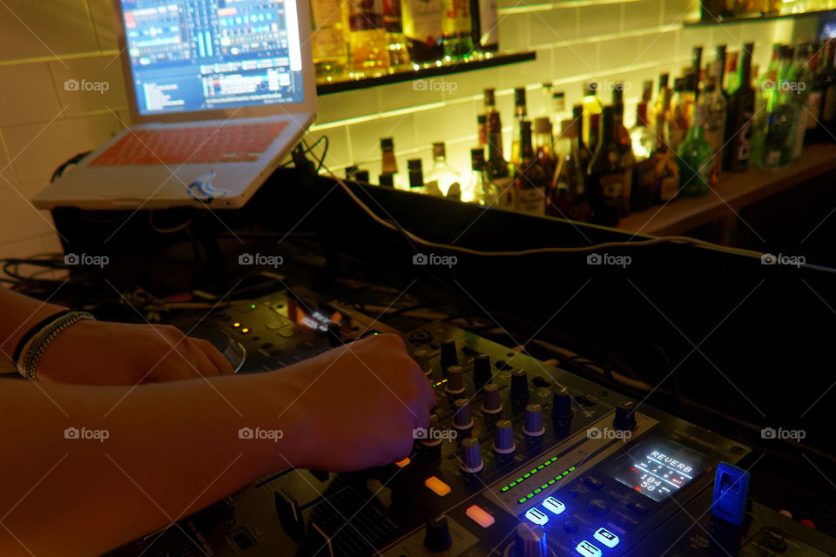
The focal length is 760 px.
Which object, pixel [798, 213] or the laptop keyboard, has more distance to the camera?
Pixel [798, 213]
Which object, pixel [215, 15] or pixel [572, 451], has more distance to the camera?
Pixel [215, 15]
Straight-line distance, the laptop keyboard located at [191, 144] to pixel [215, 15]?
Around 17.8 cm
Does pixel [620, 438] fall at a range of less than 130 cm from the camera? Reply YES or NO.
YES
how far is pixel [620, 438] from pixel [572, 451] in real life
Around 4.3 cm
